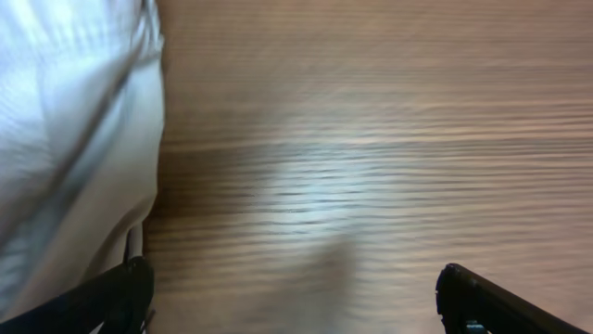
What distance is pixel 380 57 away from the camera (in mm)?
163

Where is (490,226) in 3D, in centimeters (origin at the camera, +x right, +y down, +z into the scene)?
(10.6, 3.2, 16.3)

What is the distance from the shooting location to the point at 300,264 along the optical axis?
5.83 inches

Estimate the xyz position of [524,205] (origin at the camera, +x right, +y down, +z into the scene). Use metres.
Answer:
(0.127, 0.021, 0.167)

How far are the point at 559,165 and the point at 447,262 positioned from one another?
8.9 cm

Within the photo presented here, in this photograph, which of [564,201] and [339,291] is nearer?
[339,291]

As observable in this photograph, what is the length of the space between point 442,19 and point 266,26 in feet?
0.330

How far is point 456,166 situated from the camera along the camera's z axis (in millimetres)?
164

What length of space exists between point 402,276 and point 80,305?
0.452 feet

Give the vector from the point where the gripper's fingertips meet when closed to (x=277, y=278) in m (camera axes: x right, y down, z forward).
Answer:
(-0.009, 0.020, 0.051)

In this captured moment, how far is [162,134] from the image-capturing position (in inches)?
5.70

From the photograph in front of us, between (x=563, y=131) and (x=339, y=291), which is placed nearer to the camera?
(x=339, y=291)

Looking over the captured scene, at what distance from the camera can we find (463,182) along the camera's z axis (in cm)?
16.3

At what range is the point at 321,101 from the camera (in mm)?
157

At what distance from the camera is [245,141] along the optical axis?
15.0cm

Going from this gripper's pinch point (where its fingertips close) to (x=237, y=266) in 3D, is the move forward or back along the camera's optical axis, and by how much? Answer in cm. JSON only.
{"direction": "forward", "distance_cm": 4.9}

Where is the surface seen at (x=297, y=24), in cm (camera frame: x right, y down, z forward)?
(0.0, -7.6, 15.9)

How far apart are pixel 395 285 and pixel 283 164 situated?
8.4cm

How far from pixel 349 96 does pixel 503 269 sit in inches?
4.93

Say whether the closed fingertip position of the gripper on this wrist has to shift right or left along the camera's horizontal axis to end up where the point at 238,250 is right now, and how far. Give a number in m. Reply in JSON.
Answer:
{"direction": "left", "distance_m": 0.027}

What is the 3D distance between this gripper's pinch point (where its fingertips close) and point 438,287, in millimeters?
47

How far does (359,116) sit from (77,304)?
137mm

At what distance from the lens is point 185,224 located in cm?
14.3

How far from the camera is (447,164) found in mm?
163
